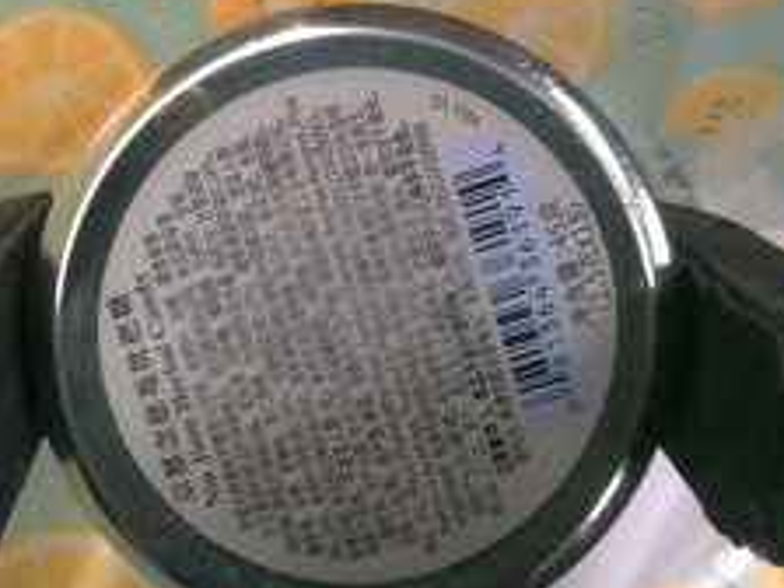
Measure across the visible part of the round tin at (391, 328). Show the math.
True span ≈ 6.1 cm
Endpoints: (48, 298), (651, 352)
Span in pixels = sqrt((651 - 48)^2 + (352 - 298)^2) = 605 px
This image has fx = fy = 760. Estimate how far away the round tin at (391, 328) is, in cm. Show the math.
Distance = focal length * true span / span in pixels = 760 * 6.1 / 605 = 7.7 cm
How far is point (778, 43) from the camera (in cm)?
17.5
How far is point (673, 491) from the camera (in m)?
0.182
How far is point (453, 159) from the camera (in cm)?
7.4
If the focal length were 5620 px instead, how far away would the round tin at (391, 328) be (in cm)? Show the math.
Distance = focal length * true span / span in pixels = 5620 * 6.1 / 605 = 56.7 cm
